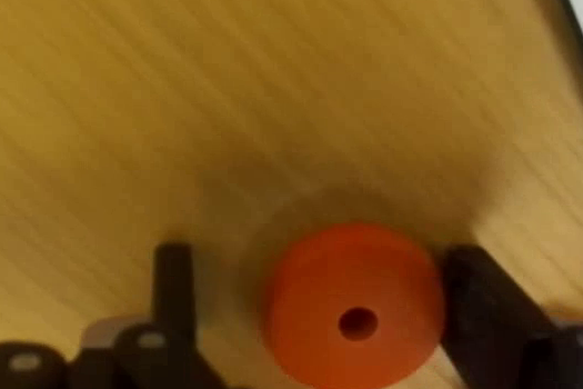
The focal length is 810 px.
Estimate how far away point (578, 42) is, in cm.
14.7
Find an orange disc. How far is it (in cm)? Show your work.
Pixel: (352, 321)
Edge pixels: (265, 308), (443, 308)
Size in pixels = 443 - 265 = 178 px
Actual size ≈ 3.4 cm
Distance from the camera = focal length · actual size / size in pixels = 810 · 3.4 / 178 = 15.5 cm
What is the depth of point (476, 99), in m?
0.15
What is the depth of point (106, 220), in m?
0.16
